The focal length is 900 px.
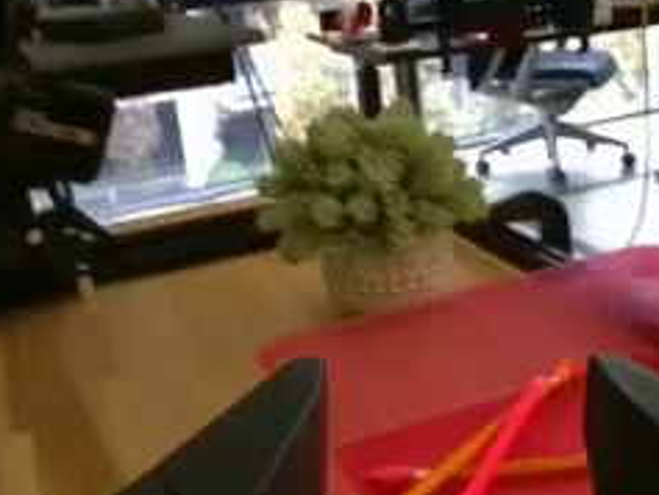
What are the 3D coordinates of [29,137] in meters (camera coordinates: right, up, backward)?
(-0.189, 0.070, -0.582)

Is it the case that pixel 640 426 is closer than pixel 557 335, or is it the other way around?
pixel 640 426

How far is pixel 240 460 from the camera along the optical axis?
77 millimetres

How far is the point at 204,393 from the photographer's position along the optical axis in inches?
21.94

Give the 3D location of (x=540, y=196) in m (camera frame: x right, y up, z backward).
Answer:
(0.176, 0.043, -0.741)

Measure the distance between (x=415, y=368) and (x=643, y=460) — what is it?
0.41 meters

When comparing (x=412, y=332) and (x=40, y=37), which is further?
(x=40, y=37)

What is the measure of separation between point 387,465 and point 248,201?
1.530 feet

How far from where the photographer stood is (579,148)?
155.92 inches

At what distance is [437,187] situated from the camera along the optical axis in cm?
58.4

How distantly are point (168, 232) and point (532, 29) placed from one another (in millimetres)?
1929

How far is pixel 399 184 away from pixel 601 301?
14.7 centimetres

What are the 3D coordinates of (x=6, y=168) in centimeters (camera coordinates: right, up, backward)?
(-20.6, 5.1, -59.1)

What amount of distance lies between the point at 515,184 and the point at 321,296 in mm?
3095

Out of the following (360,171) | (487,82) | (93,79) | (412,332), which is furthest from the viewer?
(487,82)

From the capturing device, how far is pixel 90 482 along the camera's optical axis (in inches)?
18.81

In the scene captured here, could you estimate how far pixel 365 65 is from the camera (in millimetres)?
2659

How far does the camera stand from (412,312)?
0.48 meters

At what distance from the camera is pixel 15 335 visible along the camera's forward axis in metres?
0.68

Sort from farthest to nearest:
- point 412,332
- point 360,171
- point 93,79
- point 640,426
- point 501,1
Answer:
point 501,1, point 93,79, point 360,171, point 412,332, point 640,426

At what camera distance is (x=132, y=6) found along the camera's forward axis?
125.8cm

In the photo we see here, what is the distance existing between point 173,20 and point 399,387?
95.5 cm

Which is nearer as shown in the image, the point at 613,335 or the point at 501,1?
the point at 613,335
